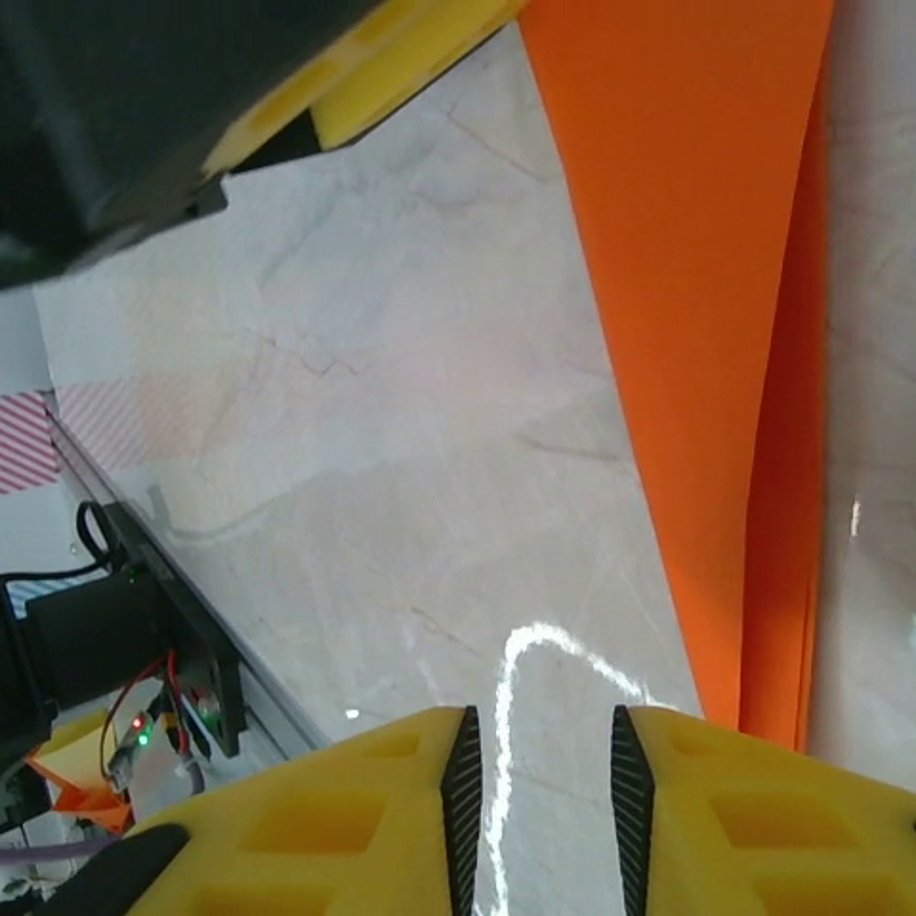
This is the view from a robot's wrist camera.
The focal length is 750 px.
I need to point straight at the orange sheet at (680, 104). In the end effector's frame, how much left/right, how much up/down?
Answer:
It's 1.9 cm to the right and 7.1 cm up in the gripper's frame.
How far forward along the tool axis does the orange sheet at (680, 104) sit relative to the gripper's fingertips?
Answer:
The orange sheet is 5.0 cm ahead.
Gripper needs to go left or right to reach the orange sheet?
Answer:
For the orange sheet, it's right.
